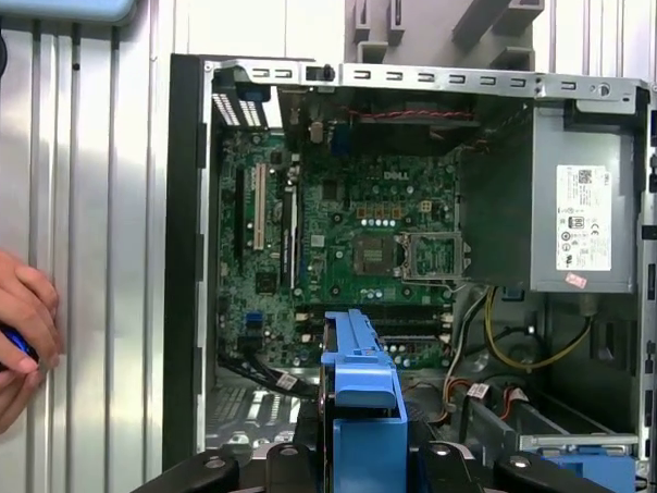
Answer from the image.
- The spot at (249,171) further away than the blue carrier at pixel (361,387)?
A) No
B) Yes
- B)
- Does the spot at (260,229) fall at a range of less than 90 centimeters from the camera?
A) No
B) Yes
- B)
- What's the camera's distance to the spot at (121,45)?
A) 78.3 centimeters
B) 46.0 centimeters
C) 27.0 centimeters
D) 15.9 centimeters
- B)
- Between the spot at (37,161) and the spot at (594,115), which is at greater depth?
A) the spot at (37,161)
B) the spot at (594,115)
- A)
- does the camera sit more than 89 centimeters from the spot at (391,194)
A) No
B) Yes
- A)
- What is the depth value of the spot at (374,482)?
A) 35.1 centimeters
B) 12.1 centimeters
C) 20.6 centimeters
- B)
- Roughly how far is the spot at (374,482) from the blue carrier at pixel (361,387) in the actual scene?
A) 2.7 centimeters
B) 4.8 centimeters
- A)
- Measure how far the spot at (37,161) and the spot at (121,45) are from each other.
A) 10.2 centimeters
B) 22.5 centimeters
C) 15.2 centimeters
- C)
